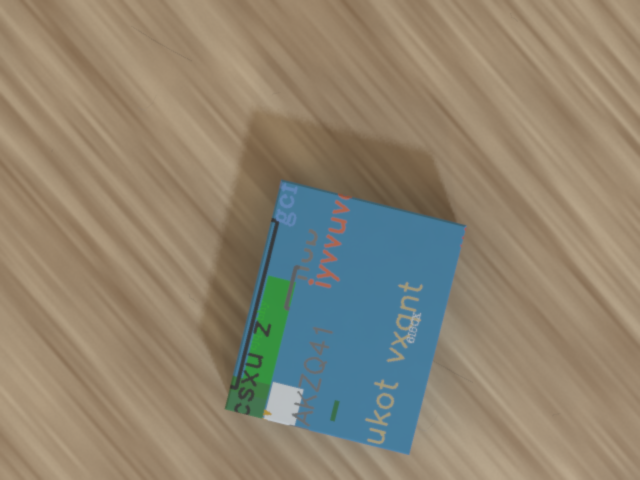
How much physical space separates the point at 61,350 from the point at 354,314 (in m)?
0.12

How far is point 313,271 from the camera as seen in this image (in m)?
0.41

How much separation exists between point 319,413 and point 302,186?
83mm

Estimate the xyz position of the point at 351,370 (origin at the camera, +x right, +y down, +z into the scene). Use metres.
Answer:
(0.011, 0.048, 0.410)

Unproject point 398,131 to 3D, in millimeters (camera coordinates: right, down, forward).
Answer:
(30, -42, 435)

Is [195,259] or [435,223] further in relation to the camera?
[195,259]

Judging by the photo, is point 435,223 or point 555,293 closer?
point 435,223

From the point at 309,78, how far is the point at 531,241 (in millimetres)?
106

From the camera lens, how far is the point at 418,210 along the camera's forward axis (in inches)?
17.14

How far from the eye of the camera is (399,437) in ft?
1.35

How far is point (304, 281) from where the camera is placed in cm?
40.9

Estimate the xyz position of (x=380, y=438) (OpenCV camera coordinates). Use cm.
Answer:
(2.2, 7.2, 41.0)

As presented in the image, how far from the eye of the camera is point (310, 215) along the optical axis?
409 mm

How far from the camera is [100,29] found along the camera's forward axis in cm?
43.5

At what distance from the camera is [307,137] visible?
1.427 feet

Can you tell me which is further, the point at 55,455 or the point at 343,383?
the point at 55,455

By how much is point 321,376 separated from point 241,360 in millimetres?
30

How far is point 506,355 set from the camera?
43.6 centimetres

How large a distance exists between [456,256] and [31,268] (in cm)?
16.3

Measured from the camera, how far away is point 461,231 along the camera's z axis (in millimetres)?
409

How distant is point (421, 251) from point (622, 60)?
0.11 m
